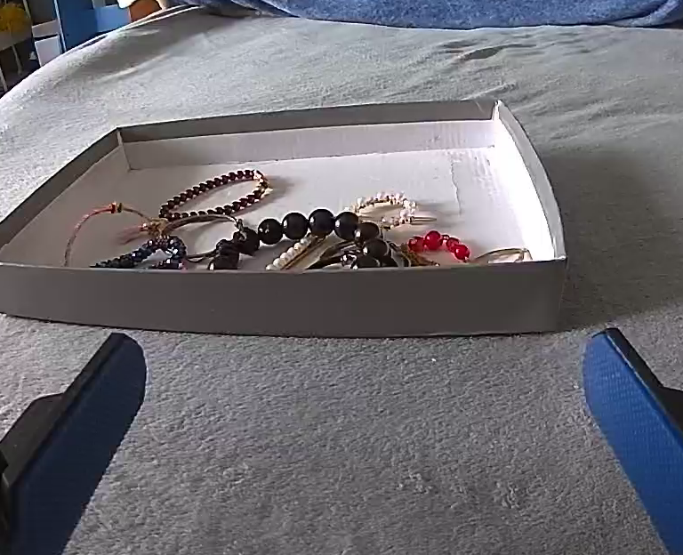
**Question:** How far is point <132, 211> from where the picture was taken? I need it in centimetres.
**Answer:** Roughly 32.1 centimetres from the viewpoint.

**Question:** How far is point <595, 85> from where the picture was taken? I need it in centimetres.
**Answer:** Roughly 47.9 centimetres from the viewpoint.

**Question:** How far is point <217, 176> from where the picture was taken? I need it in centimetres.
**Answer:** Roughly 38.0 centimetres from the viewpoint.

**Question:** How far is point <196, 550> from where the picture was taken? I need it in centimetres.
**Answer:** Roughly 15.5 centimetres from the viewpoint.

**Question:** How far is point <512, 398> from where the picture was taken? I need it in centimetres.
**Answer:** Roughly 19.5 centimetres from the viewpoint.

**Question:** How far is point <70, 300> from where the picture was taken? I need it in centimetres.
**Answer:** Roughly 24.2 centimetres from the viewpoint.

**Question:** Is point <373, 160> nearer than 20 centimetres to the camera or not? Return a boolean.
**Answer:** false

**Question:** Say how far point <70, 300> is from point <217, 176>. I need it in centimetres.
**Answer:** Roughly 16.8 centimetres.

